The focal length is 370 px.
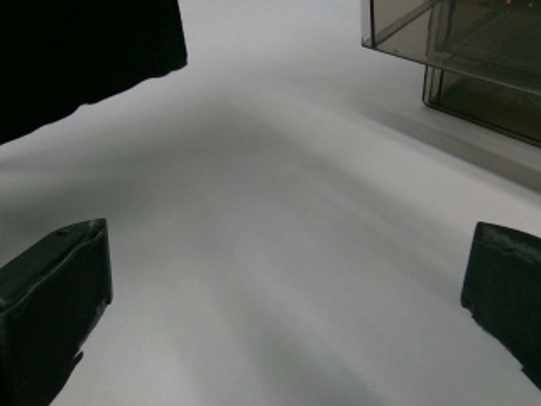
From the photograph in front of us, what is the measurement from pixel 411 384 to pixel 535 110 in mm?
148

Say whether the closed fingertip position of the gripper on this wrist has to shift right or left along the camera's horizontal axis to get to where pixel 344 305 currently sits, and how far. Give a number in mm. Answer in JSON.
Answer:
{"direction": "right", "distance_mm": 31}

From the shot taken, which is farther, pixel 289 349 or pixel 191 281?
pixel 191 281

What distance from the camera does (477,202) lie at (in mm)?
188

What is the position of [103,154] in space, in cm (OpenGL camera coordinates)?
(-13.5, 3.9, -29.0)

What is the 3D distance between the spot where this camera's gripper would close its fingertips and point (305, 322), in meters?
0.07

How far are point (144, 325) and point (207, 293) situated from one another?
36 millimetres

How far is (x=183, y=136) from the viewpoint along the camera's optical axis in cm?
28.1

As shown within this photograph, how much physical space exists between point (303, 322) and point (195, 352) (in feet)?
0.17

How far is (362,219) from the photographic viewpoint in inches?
7.75

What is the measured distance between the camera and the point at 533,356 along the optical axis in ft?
0.25

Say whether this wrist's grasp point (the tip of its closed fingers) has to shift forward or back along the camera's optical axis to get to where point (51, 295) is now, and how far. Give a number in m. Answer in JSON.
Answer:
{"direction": "back", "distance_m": 0.051}

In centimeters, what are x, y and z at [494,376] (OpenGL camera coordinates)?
(8.2, -6.4, -14.0)

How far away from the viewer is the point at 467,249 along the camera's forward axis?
0.571 feet

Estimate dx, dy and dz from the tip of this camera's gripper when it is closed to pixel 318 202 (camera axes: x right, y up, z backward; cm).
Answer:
(2.5, 0.7, -9.8)

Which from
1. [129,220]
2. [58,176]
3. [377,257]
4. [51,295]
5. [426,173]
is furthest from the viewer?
[58,176]

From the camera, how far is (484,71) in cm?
13.5

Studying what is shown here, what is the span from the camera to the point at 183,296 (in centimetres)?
19.0

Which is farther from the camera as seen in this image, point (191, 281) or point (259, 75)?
point (259, 75)

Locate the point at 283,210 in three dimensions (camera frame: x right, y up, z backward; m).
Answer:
(0.007, -0.004, -0.212)

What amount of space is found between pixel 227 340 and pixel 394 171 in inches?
5.08

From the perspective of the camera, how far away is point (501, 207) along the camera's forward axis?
0.603 feet

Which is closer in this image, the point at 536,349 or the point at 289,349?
the point at 536,349

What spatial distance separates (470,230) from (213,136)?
17.7cm

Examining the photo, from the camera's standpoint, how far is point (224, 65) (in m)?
0.34

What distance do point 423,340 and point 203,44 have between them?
1.105ft

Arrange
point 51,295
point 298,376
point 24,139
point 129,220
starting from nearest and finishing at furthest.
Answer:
point 51,295 → point 298,376 → point 129,220 → point 24,139
